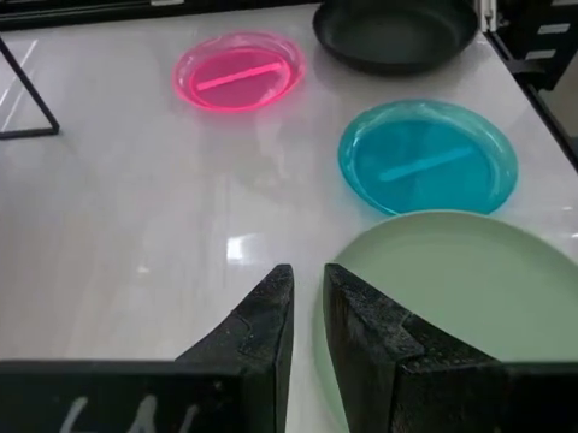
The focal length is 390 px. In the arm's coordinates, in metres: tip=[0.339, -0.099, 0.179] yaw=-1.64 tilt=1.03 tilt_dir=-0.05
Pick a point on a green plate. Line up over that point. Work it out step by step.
Green plate: pixel (488, 289)
Spot straight below the gripper: (303, 426)
Error right in the picture ≈ 0.140 m
Error up in the picture ≈ 0.086 m
Picture right, in the arm's axes = (cos(yaw), sin(yaw)) = (cos(-1.64), sin(-1.64)) = (-0.069, -0.998)
Picture up, in the arm's axes = (-sin(yaw), cos(yaw)) = (0.998, -0.069)
Move = error right * picture right + error up * picture up = 0.140 * (-0.069, -0.998) + 0.086 * (0.998, -0.069) = (0.076, -0.146) m
New position = tip + move = (0.339, -0.099) + (0.076, -0.146) = (0.415, -0.245) m
Distance to move = sqrt(0.076^2 + (-0.146)^2) = 0.165 m
Lined up already (within 0.02 m)? 0.165 >= 0.02, so no
